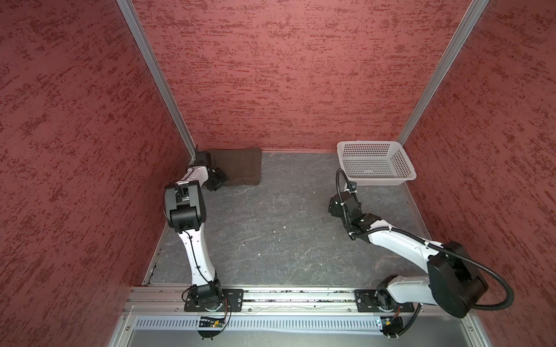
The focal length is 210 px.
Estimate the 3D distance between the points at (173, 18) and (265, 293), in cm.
106.2
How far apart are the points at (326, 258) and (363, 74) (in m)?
0.798
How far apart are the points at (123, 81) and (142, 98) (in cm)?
9.8
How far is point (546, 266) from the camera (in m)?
0.541
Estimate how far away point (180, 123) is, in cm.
109.1
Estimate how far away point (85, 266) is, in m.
0.593
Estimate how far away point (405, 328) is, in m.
0.698
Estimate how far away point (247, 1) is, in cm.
71.2
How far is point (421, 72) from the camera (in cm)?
91.5
